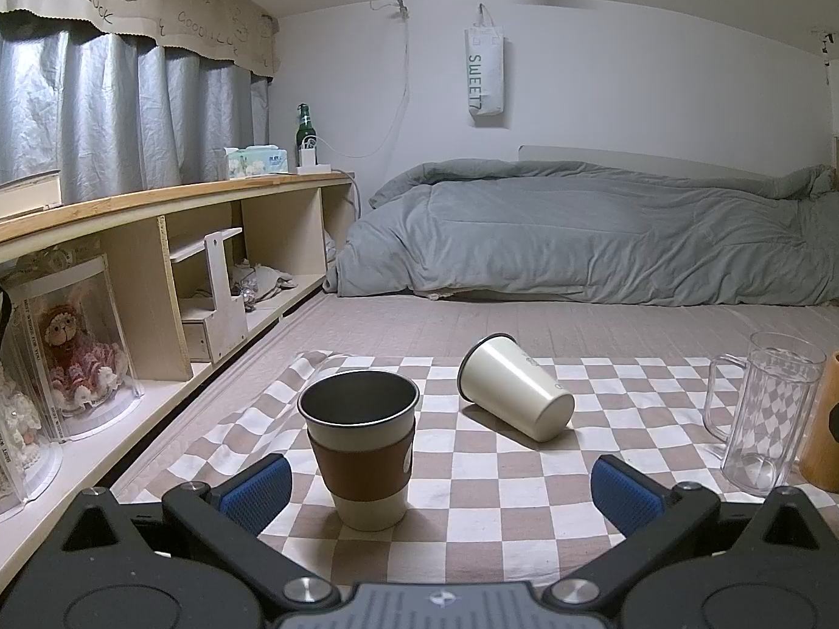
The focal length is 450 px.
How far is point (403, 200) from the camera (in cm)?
121.2
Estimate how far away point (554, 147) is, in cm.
139.1
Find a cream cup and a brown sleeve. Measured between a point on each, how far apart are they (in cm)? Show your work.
Cream cup: pixel (516, 386), depth ~ 42.9 cm
Brown sleeve: pixel (361, 474), depth ~ 29.1 cm
Difference in the image plane ~ 13.3 cm
Depth difference = 42.9 - 29.1 = 13.8 cm
Distance = sqrt(difference in the image plane**2 + depth difference**2) = sqrt(13.3**2 + 13.8**2) = 19.2 cm
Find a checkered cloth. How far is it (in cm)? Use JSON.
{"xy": [503, 492], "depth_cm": 36.3}
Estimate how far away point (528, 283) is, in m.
1.12
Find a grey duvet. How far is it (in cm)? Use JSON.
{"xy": [613, 236], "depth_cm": 113.1}
